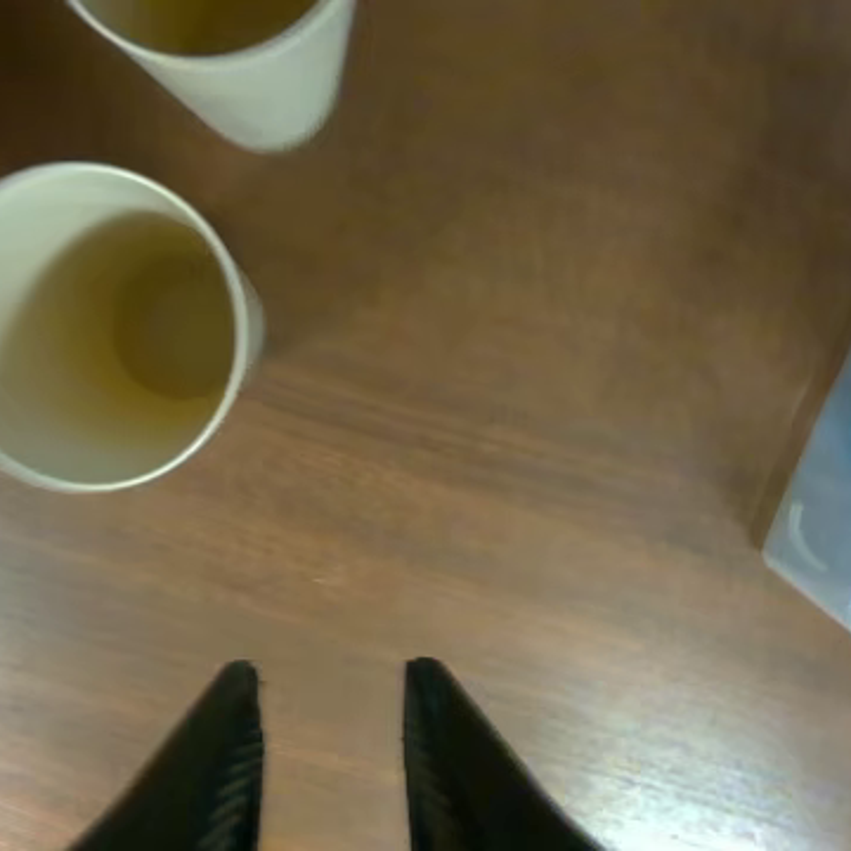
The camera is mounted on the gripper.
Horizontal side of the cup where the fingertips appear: right
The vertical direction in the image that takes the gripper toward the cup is up.
